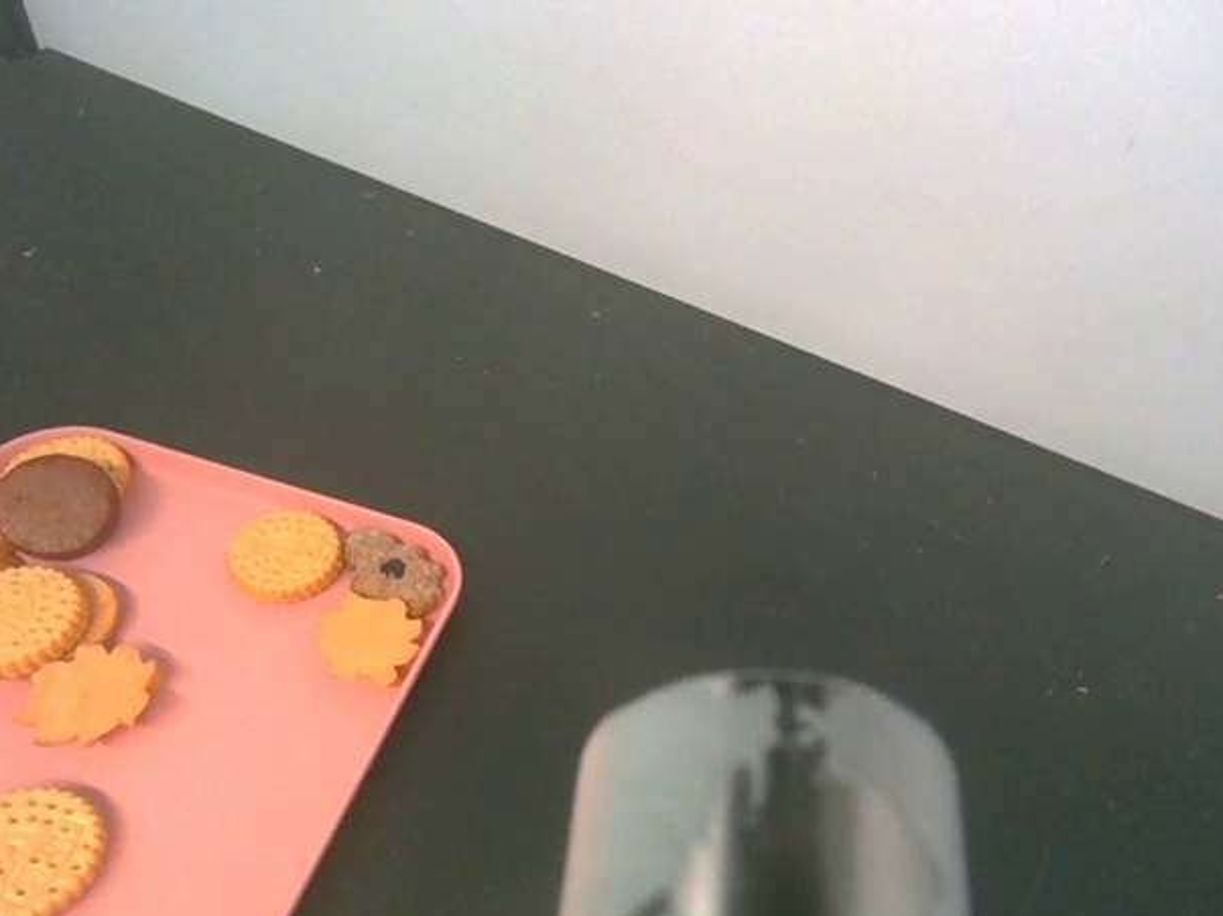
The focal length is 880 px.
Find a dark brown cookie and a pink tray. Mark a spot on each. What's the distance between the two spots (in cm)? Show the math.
Dark brown cookie: at (53, 496), depth: about 36.3 cm
Pink tray: at (222, 782), depth: about 32.4 cm
Difference in the image plane: about 14.1 cm
Depth difference = 36.3 - 32.4 = 3.9 cm
Distance = sqrt(difference in the image plane^2 + depth difference^2) = sqrt(14.1^2 + 3.9^2) = 14.6 cm
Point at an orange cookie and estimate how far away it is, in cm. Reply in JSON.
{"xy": [13, 862], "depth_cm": 28.2}
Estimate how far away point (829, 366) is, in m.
0.588
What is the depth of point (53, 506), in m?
0.362
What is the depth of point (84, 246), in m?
0.516
